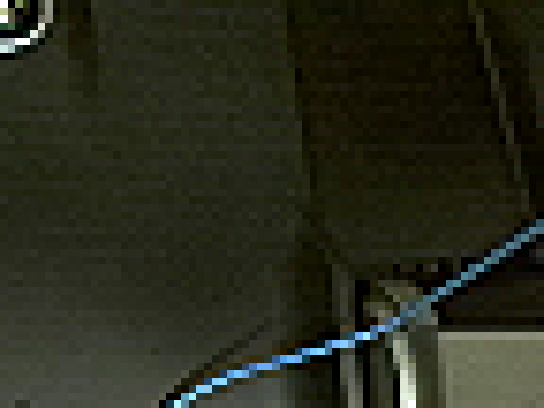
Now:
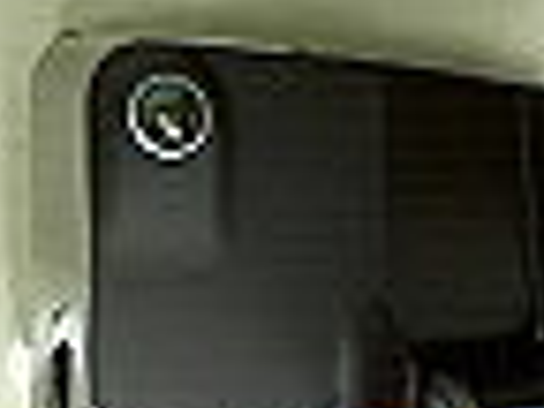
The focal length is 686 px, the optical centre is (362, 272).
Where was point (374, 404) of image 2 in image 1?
[306, 327]
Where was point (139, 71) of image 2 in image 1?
out of view
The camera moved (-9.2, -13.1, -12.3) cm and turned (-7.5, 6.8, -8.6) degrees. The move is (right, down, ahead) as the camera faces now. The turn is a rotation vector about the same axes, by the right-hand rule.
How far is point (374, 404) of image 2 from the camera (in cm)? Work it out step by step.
Match in image 1: (306, 327)
Lens distortion: small
With the camera's turn undone = (306, 327) rotated by (7.5, -6.8, 8.6) degrees = (222, 222)
Shift in y = 222 - 404 = -182 px
Pixels from centre = 222 - 272 = -50 px
Depth = (focal length · move down - pixels from centre · move ahead) / shift = (686 · (-13.1) - (-50) · (-12.3)) / (-182) = (-8986.6 - 615) / (-182) = -9601.6 / (-182) = 52.8 cm
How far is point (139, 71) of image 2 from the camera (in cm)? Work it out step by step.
Match in image 1: out of view, so can't triangulate
Estimated depth ≈ 46.0 cm
